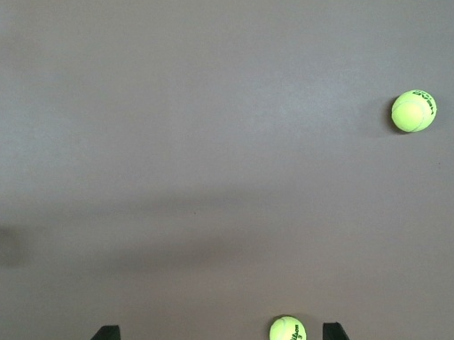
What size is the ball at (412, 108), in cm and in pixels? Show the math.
Real size ≈ 6.3 cm
Edges: (405, 93), (422, 128)
Apparent size = √((422 − 405)² + (128 − 93)²) = 39 px
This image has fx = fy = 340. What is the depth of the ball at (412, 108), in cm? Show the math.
Depth = focal length × real size ÷ apparent size = 340 × 6.3 ÷ 39 = 54.9 cm
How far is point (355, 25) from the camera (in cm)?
56.9
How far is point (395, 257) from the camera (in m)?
0.642
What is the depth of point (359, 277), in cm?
65.2
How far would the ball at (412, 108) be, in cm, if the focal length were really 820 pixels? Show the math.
Depth = focal length × real size ÷ apparent size = 820 × 6.3 ÷ 39 = 132.5 cm
